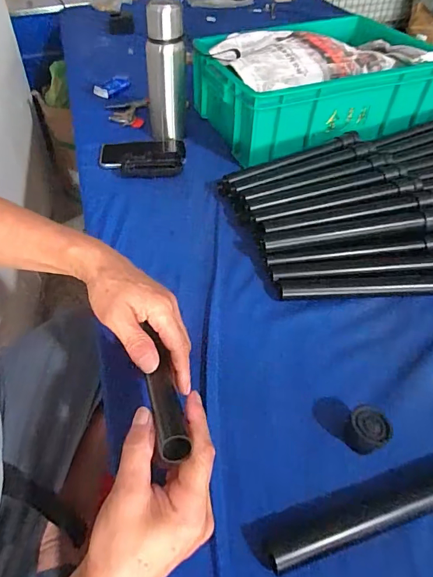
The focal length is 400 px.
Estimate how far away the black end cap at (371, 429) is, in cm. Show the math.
Edge pixels: (366, 405), (366, 454)
Physical size ≈ 4.6 cm
Size in the image = 454 − 405 = 49 px
Distance from the camera = focal length × physical size / size in the image = 400 × 4.6 / 49 = 37.6 cm
